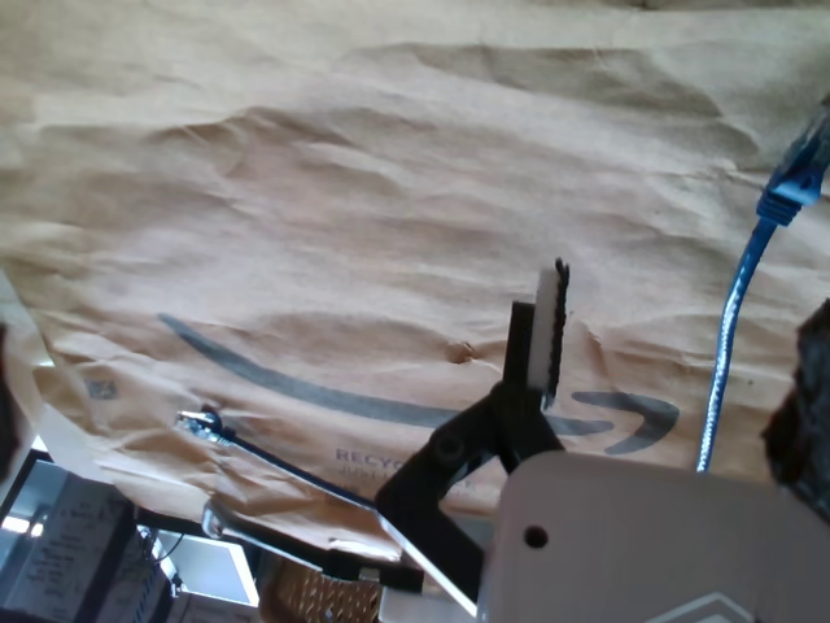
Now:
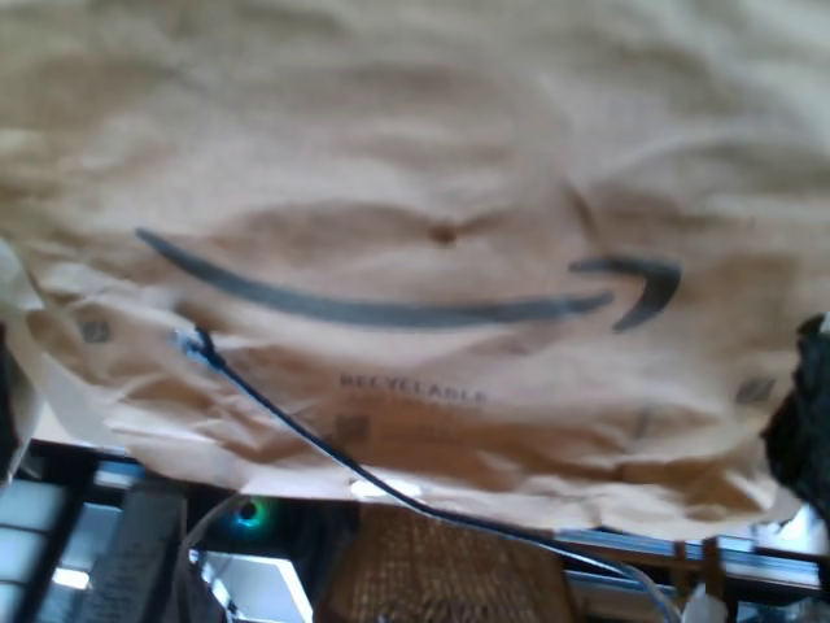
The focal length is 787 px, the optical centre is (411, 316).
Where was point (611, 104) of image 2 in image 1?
[637, 278]
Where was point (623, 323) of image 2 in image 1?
[617, 448]
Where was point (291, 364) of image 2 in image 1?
[291, 436]
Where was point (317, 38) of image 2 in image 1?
[368, 194]
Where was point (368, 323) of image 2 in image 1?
[373, 414]
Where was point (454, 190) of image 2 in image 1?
[476, 321]
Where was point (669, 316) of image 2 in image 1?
[663, 445]
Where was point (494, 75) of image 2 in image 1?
[531, 243]
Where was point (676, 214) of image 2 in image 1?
[682, 367]
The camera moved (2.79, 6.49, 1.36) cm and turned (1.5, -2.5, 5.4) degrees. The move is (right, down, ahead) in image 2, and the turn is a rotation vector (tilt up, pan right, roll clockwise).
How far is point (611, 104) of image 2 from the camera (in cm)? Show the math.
Same point in image 1: (637, 278)
Lens distortion: small
Without the rotation = (637, 278) rotated by (-1.5, 2.5, -5.4) degrees = (671, 275)
Shift in y = 275 − 104 = 171 px
Pixels from centre = 275 − 316 = -41 px
Depth = (focal length × move down − pixels from centre × move ahead) ÷ shift = (787 × 6.49 − (-41) × 1.36) ÷ 171 = (5107.63 − (-55.76)) ÷ 171 = 5163.39 ÷ 171 = 30.2 cm
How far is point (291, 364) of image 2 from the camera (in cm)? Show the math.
Same point in image 1: (291, 436)
Lens distortion: small
Without the rotation = (291, 436) rotated by (-1.5, 2.5, -5.4) degrees = (338, 466)
Shift in y = 466 − 364 = 102 px
Pixels from centre = 466 − 316 = 150 px
Depth = (focal length × move down − pixels from centre × move ahead) ÷ shift = (787 × 6.49 − 150 × 1.36) ÷ 102 = (5107.63 − 204) ÷ 102 = 4903.63 ÷ 102 = 48.1 cm
